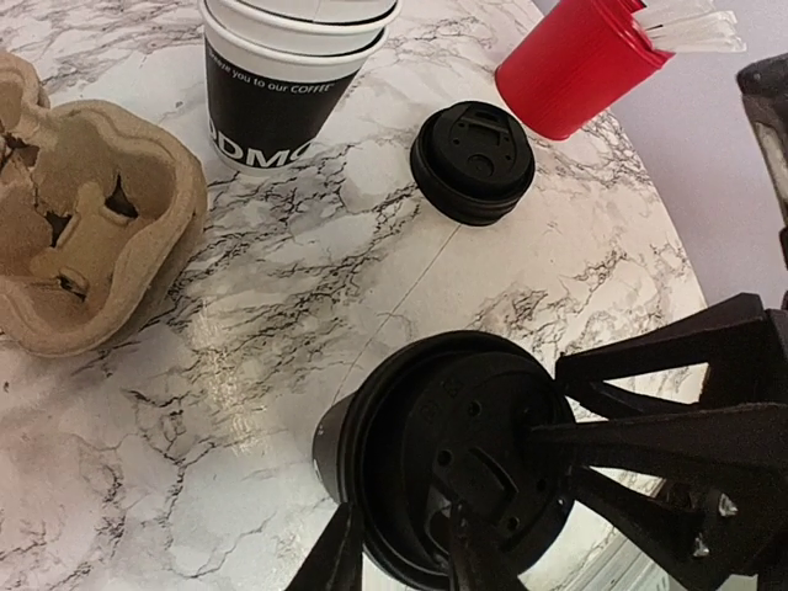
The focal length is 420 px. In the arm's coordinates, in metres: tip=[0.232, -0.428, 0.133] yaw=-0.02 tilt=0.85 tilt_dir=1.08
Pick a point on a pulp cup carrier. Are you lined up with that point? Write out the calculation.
Pulp cup carrier: at (88, 234)
Spot straight below the gripper: (394, 515)
Offset right in the picture: about -0.119 m
Offset up in the picture: about 0.107 m
Picture right, in the arm's axes = (cos(yaw), sin(yaw)) = (cos(-0.02), sin(-0.02)) = (1.000, -0.020)
Picture up, in the arm's axes = (-sin(yaw), cos(yaw)) = (0.020, 1.000)
Move = offset right * picture right + offset up * picture up = -0.119 * (1.000, -0.020) + 0.107 * (0.020, 1.000) = (-0.117, 0.109) m
New position = tip + move = (0.232, -0.428) + (-0.117, 0.109) = (0.115, -0.319) m
Length of the move = sqrt((-0.117)^2 + 0.109^2) = 0.160 m
Lined up (within 0.02 m)? 0.160 >= 0.02, so no
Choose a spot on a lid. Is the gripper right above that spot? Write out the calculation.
Lid: at (456, 450)
Spot straight below the gripper: (394, 515)
Offset right in the picture: about 0.020 m
Offset up in the picture: about 0.017 m
Picture right, in the arm's axes = (cos(yaw), sin(yaw)) = (cos(-0.02), sin(-0.02)) = (1.000, -0.020)
Picture up, in the arm's axes = (-sin(yaw), cos(yaw)) = (0.020, 1.000)
Move = offset right * picture right + offset up * picture up = 0.020 * (1.000, -0.020) + 0.017 * (0.020, 1.000) = (0.020, 0.017) m
New position = tip + move = (0.232, -0.428) + (0.020, 0.017) = (0.252, -0.411) m
Length of the move = sqrt(0.020^2 + 0.017^2) = 0.026 m
Lined up (within 0.02 m)? 0.026 >= 0.02, so no
